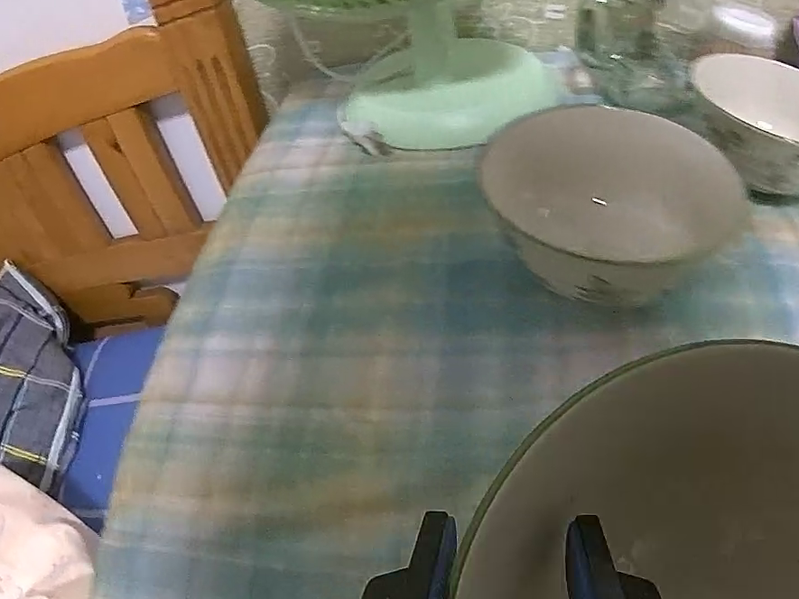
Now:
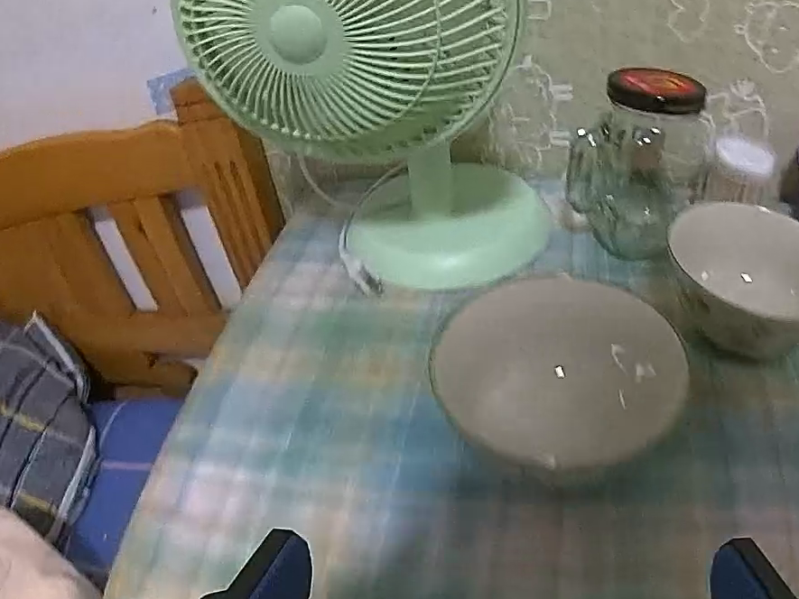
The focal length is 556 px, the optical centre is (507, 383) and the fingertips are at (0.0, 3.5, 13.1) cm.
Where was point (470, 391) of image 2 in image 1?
[525, 204]
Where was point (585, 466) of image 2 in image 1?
[658, 263]
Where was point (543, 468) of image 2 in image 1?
[620, 264]
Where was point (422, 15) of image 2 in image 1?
out of view
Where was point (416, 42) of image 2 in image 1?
out of view
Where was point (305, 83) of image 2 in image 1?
out of view
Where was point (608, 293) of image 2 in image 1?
[648, 119]
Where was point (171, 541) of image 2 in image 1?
[184, 426]
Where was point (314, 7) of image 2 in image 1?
out of view
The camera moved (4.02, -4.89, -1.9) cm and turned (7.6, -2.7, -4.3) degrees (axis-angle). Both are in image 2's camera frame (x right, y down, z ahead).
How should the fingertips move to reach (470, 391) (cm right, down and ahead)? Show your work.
In image 1: (525, 204)
Lens distortion: small
Corrected for the turn = (525, 204) rotated by (-7.6, 2.7, 4.3) degrees = (561, 285)
Disparity in y = 285 - 391 = -106 px
Pixels from centre = 285 - 383 = -98 px
Depth = (focal length * move down - pixels from centre * move ahead) / disparity = (556 * (-4.89) - (-98) * (-1.9)) / (-106) = (-2718.84 - 186.2) / (-106) = -2905.04 / (-106) = 27.4 cm
Right of the camera = (x - centre x) * depth / focal length = (470 - 507) * 27.4 / 556 = -1.8 cm
Down from the camera = (y - centre y) * depth / focal length = (391 - 383) * 27.4 / 556 = 0.4 cm
Offset = (right, down, depth) - fingertips = (-1.8, 0.4, 27.4) - (0.0, 3.5, 13.1) = (-1.8, -3.1, 14.3) cm
If I closed now, would that point be between the fingertips? no
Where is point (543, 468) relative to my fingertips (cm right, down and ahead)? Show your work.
In image 1: (620, 264)
Lens distortion: small
Corrected for the turn = (620, 264) rotated by (-7.6, 2.7, 4.3) degrees = (651, 348)
Disparity in y = 348 - 468 = -120 px
Pixels from centre = 348 - 383 = -35 px
Depth = (focal length * move down - pixels from centre * move ahead) / disparity = (556 * (-4.89) - (-35) * (-1.9)) / (-120) = (-2718.84 - 66.5) / (-120) = -2785.34 / (-120) = 23.2 cm
Right of the camera = (x - centre x) * depth / focal length = (543 - 507) * 23.2 / 556 = 1.5 cm
Down from the camera = (y - centre y) * depth / focal length = (468 - 383) * 23.2 / 556 = 3.5 cm
Offset = (right, down, depth) - fingertips = (1.5, 3.5, 23.2) - (0.0, 3.5, 13.1) = (1.5, 0.0, 10.1) cm
If I closed now, would that point be between the fingertips? no
